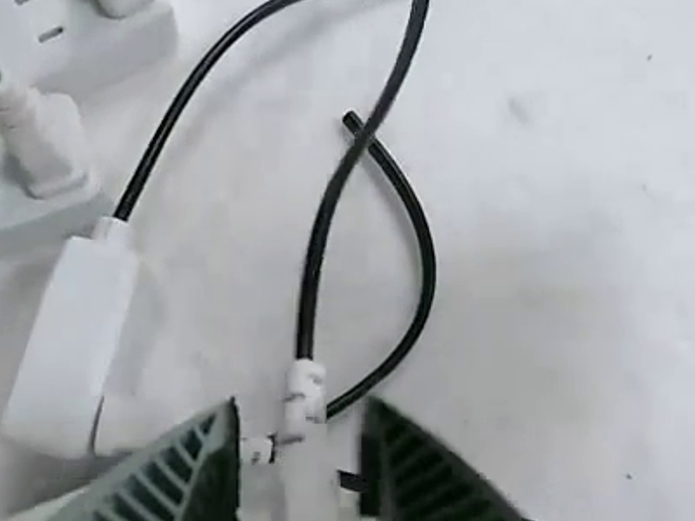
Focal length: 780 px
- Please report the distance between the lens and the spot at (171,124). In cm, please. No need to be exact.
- about 20 centimetres
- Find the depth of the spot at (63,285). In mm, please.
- about 169 millimetres
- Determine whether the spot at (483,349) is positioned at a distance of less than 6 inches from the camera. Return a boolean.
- false
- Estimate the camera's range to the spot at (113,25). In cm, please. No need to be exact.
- about 19 centimetres
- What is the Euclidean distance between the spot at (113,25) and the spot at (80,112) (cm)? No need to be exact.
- about 3 centimetres
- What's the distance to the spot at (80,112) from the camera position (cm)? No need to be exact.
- about 21 centimetres
